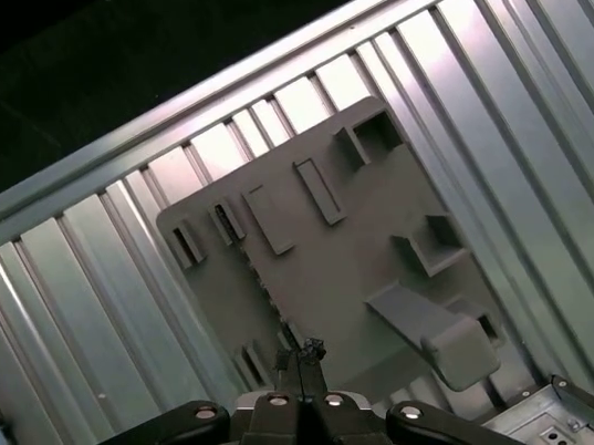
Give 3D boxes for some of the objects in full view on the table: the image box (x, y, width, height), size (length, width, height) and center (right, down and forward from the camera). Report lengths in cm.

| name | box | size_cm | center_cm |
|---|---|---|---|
| gray plastic tray | [157, 99, 345, 300] | [20.9, 20.5, 14.5] | [3.3, 3.9, 29.4] |

